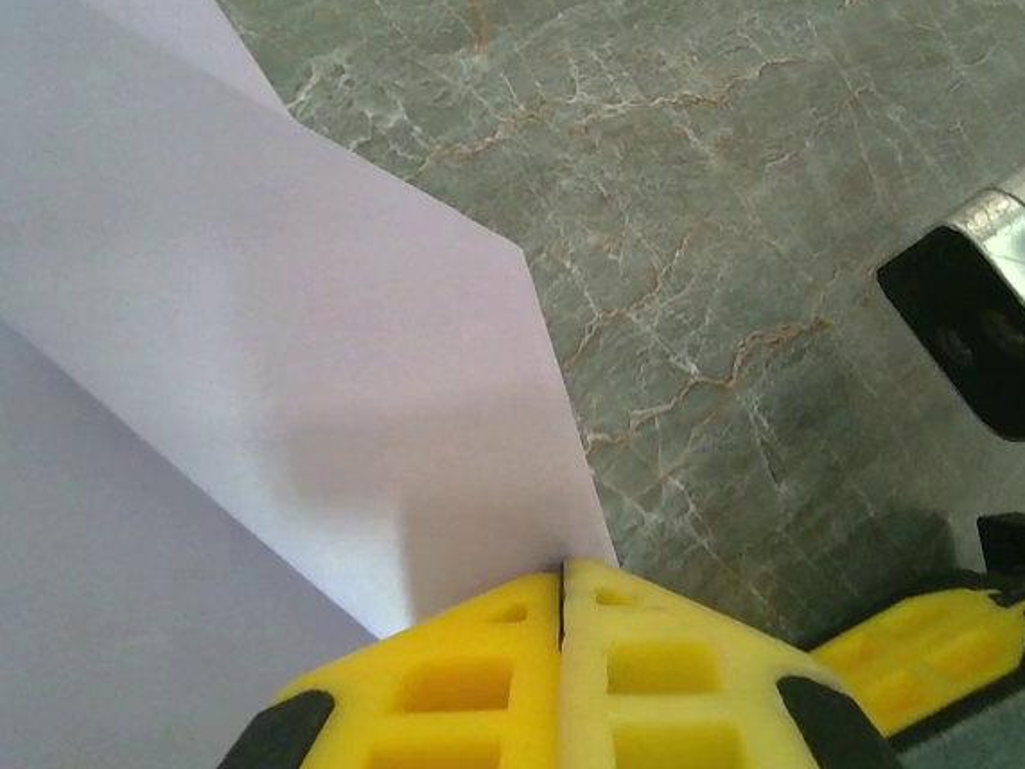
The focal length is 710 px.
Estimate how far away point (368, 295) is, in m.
0.114
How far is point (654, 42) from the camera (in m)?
0.151
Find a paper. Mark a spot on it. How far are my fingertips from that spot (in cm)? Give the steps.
Where the fingertips would meet: at (574, 601), depth: about 9.4 cm
Paper: at (309, 333), depth: about 10.9 cm
Ahead = object depth - fingertip depth = 10.9 - 9.4 = 1.5 cm
Right of the fingertips: about -4.1 cm
Down from the fingertips: about -3.6 cm
Total distance = sqrt(ahead^2 + right^2 + down^2) = sqrt(1.5^2 + (-4.1)^2 + (-3.6)^2) = 5.7 cm
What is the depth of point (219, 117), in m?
0.110
